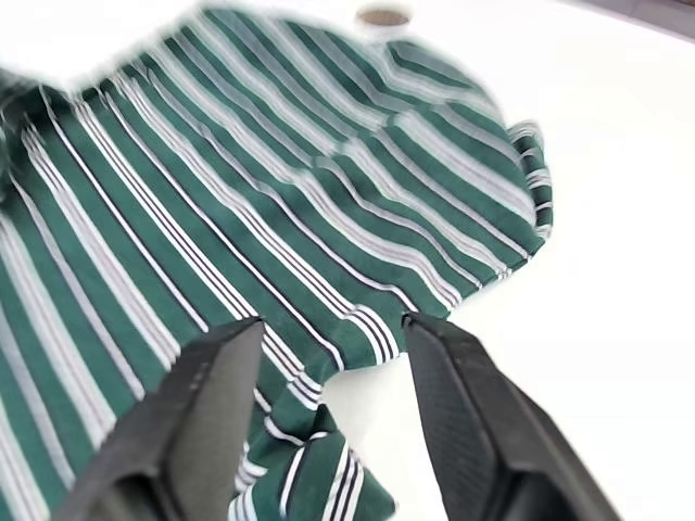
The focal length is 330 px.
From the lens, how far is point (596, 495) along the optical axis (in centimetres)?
5.0

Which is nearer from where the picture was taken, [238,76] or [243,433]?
[243,433]

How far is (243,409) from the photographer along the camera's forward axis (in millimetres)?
84

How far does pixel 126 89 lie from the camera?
30.1 centimetres

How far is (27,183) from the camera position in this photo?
0.25 meters

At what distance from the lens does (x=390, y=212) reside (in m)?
0.22

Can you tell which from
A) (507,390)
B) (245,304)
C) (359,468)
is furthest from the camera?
(245,304)

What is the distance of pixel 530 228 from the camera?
207 mm

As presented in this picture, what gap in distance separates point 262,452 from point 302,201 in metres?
0.15

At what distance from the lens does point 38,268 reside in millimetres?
213

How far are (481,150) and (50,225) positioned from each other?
0.30 m

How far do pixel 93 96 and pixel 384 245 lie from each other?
0.30 meters

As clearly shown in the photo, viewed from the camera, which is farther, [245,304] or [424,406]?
[245,304]

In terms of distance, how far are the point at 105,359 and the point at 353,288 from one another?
0.14 metres

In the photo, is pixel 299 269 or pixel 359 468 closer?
pixel 359 468

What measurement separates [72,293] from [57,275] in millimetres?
21

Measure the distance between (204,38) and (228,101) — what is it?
0.289 feet

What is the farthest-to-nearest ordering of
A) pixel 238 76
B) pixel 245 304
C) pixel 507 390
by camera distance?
pixel 238 76 > pixel 245 304 > pixel 507 390

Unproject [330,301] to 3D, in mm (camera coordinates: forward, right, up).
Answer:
(190, -8, -12)

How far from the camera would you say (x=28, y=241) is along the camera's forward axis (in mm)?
224

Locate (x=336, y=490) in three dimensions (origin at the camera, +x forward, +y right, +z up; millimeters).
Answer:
(126, -3, -80)

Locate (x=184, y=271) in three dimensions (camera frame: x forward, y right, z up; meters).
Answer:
(0.207, -0.101, 0.006)

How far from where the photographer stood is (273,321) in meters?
0.19
